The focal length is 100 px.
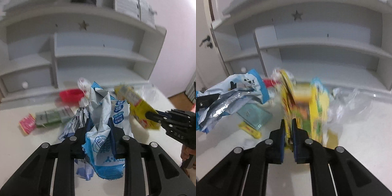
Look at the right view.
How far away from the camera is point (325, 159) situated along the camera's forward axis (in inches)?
2.21

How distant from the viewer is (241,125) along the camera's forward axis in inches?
8.51

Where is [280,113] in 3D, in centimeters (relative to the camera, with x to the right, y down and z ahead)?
(-3.2, 3.8, 23.7)

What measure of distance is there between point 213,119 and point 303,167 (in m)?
0.165

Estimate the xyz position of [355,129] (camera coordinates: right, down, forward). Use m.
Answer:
(0.132, 0.066, 0.176)

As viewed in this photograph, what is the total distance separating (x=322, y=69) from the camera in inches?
14.89

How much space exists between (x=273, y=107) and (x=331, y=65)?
31.1cm

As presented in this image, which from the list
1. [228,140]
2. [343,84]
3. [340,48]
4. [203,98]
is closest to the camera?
[203,98]

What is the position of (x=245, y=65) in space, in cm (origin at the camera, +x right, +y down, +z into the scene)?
(-21.8, -15.1, 39.8)

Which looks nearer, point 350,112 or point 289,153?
point 289,153

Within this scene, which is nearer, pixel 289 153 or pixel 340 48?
pixel 289 153

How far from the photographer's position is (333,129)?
0.188 meters

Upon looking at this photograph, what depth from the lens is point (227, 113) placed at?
0.137 m

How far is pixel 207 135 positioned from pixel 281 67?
0.395 metres

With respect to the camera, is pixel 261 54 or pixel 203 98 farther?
pixel 261 54

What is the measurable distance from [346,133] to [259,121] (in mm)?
191

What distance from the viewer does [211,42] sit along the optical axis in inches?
16.48

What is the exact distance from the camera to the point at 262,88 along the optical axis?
0.165m

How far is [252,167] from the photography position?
46 millimetres

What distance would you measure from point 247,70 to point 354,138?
1.557ft

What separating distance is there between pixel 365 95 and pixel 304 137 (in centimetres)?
26.0

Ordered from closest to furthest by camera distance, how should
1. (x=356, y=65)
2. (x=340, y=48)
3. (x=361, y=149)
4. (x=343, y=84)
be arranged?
(x=361, y=149) < (x=340, y=48) < (x=343, y=84) < (x=356, y=65)

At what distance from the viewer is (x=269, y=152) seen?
0.063m
